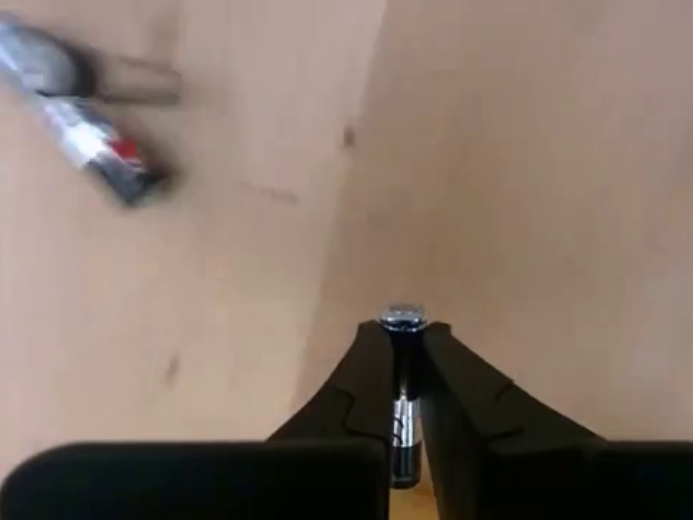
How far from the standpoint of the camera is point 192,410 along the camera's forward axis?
154mm

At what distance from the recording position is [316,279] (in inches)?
5.43

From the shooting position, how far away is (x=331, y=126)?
0.415 feet

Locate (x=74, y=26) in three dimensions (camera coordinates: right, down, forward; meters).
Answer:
(-0.072, -0.062, 0.128)

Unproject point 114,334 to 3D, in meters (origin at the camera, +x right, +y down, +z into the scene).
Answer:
(-0.073, 0.023, 0.150)

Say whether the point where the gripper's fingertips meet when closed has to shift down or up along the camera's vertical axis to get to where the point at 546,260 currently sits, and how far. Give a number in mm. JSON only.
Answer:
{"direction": "up", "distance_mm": 20}

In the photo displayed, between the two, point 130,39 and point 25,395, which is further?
point 25,395

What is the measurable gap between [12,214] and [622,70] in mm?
175

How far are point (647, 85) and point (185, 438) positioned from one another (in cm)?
17.2

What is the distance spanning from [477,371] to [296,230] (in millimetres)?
73

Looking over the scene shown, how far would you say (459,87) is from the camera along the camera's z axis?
0.120 metres

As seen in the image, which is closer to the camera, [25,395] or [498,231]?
[498,231]

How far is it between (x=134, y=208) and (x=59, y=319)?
0.151 feet

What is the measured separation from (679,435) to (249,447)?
0.508 feet

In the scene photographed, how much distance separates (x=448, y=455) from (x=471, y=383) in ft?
0.052

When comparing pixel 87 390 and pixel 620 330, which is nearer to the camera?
pixel 620 330

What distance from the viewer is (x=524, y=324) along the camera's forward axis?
0.439 ft

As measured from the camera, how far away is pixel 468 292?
13.3 cm

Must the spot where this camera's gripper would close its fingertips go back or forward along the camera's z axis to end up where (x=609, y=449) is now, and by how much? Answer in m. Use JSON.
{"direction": "back", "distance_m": 0.074}

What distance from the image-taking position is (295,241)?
5.34 inches

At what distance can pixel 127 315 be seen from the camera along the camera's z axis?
0.485 ft

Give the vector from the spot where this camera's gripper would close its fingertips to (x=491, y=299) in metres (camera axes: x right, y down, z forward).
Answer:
(0.026, -0.009, 0.024)

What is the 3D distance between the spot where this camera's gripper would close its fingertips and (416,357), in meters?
0.013

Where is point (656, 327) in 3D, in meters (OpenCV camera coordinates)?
(0.089, 0.019, 0.129)

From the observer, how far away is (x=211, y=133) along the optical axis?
0.131 m
